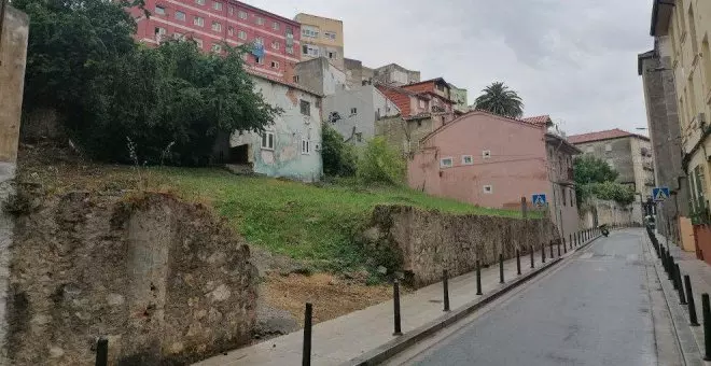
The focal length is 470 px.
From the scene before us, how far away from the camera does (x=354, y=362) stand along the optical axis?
21.8ft

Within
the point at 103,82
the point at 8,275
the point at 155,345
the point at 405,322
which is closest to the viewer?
the point at 8,275

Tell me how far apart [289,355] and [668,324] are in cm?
727

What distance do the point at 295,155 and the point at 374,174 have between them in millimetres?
7279

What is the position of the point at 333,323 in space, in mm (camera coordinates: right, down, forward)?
(-434, 2761, 9211)

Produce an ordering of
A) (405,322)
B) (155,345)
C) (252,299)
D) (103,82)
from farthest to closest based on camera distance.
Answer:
1. (103,82)
2. (405,322)
3. (252,299)
4. (155,345)

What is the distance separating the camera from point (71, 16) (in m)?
20.7

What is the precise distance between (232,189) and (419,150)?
87.1 ft

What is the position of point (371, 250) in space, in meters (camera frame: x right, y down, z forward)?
(0.46, 1.97, 13.72)

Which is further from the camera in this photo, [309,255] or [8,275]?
[309,255]

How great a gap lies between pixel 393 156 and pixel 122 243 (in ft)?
117

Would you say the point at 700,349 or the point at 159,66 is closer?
the point at 700,349

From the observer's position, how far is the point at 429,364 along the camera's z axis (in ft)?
22.8

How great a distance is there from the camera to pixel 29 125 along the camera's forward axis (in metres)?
22.8

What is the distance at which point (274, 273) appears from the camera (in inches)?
445

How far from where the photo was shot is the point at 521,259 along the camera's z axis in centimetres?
2383

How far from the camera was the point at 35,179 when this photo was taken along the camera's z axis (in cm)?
552

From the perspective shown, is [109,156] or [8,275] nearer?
[8,275]

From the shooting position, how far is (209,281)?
684 centimetres

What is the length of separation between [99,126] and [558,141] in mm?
34537

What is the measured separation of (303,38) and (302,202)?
209ft

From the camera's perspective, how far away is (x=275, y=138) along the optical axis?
34688 millimetres

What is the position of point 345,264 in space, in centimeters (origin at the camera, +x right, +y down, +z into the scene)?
(-28, 225, 1298)
